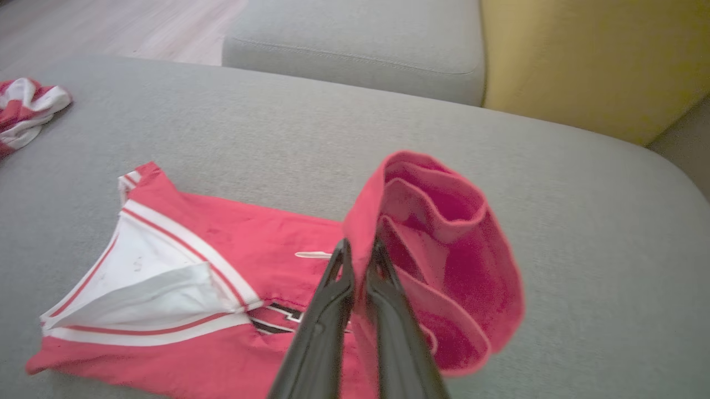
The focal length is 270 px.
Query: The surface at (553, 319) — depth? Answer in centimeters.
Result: 22.6 cm
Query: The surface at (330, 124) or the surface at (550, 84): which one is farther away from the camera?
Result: the surface at (550, 84)
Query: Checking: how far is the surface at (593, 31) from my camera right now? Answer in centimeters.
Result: 36.2 cm
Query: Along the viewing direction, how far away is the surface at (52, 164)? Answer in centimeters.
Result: 32.5 cm
